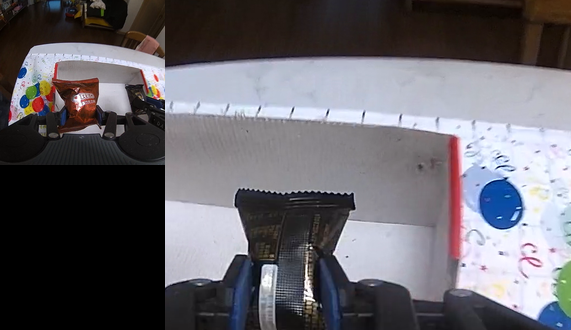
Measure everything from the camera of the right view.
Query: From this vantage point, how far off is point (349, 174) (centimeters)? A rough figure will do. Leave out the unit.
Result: 30
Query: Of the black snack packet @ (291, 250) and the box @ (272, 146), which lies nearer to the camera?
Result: black snack packet
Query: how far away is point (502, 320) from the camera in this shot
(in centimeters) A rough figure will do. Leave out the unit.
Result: 8
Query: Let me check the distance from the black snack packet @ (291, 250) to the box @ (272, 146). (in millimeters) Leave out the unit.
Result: 158
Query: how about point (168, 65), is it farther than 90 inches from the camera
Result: no
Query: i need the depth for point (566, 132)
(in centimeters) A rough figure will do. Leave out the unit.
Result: 41
